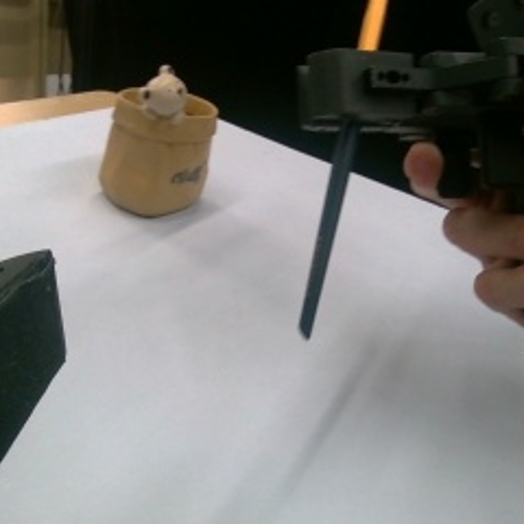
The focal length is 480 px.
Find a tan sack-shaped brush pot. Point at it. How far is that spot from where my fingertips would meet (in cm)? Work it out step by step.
Where the fingertips would meet: pixel (288, 270), depth ≈ 11.2 cm
Tan sack-shaped brush pot: pixel (156, 162), depth ≈ 33.5 cm
Forward = object depth − fingertip depth = 33.5 − 11.2 = 22.3 cm
Right of the fingertips ≈ -7.4 cm
Down from the fingertips ≈ -7.2 cm
Total distance = √(forward² + right² + down²) = √(22.3² + (-7.4)² + (-7.2)²) = 24.6 cm
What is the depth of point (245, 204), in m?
0.412
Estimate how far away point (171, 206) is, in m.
0.358
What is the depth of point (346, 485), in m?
0.204
